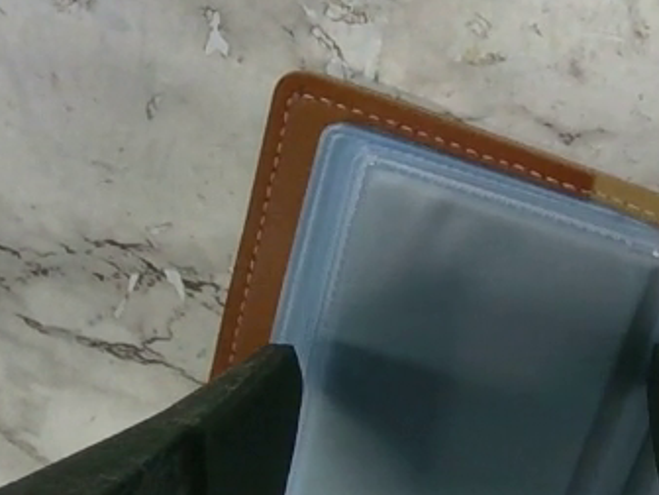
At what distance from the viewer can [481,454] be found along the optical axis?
0.511 feet

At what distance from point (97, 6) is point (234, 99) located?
3.1 centimetres

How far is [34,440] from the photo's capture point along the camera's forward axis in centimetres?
21.1

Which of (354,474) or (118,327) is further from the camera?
(118,327)

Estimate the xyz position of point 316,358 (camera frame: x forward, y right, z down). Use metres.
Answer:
(0.162, -0.002, 0.021)

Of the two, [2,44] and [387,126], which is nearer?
[387,126]

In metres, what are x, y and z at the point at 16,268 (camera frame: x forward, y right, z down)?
(0.196, -0.064, 0.004)

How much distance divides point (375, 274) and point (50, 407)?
9.2 cm

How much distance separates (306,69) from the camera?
0.519 ft

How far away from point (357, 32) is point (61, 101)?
0.205ft

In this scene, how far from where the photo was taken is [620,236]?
13.7 centimetres

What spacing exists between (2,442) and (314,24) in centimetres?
12.5

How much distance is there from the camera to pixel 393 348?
156 mm

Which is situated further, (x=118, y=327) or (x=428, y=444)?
(x=118, y=327)

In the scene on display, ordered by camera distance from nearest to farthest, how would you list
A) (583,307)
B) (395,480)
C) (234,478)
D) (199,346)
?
(234,478), (583,307), (395,480), (199,346)

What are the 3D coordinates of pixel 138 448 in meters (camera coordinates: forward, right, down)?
(0.102, -0.021, 0.023)

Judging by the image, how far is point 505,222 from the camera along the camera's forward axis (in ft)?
0.467

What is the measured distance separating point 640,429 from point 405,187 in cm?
6.0

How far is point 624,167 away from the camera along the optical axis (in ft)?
0.463

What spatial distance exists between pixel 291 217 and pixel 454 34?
0.046 meters

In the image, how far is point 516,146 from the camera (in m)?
0.147

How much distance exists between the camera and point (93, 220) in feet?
0.608

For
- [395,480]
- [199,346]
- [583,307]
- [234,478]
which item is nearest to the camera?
[234,478]
